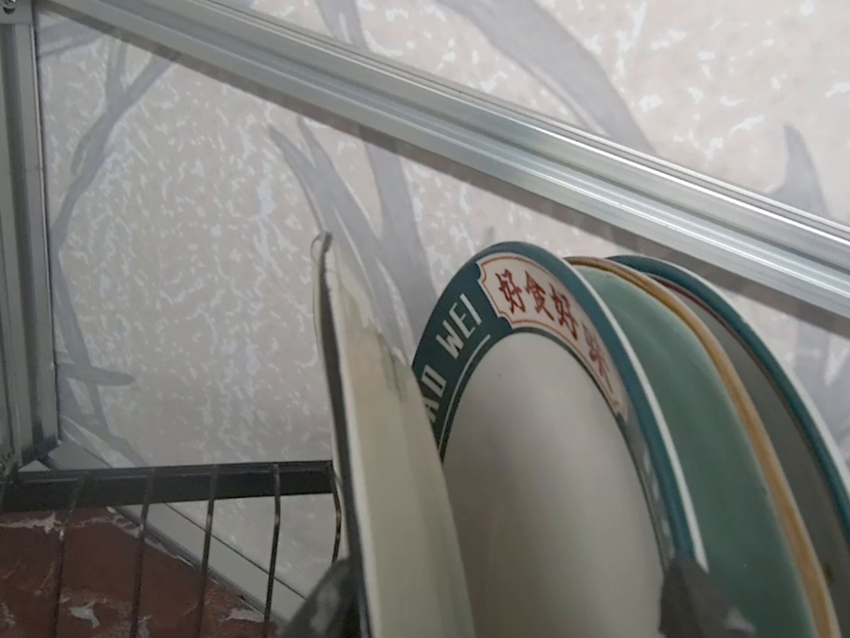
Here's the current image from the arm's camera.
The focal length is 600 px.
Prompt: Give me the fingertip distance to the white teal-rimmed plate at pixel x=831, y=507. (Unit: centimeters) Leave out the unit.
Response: 6.6

